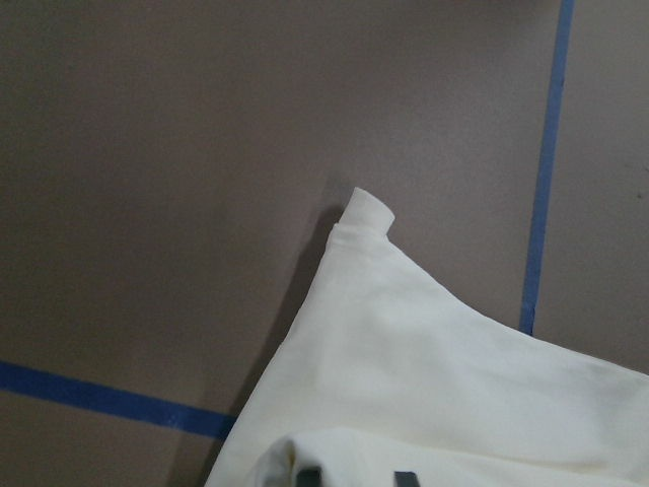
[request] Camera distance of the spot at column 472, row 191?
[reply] Around 259 mm.
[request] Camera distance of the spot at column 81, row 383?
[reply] Around 188 mm.
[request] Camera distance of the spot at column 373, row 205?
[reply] Around 230 mm.
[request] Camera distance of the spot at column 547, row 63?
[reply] Around 294 mm.
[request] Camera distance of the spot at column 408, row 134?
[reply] Around 254 mm.
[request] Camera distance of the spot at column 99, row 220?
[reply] Around 201 mm.
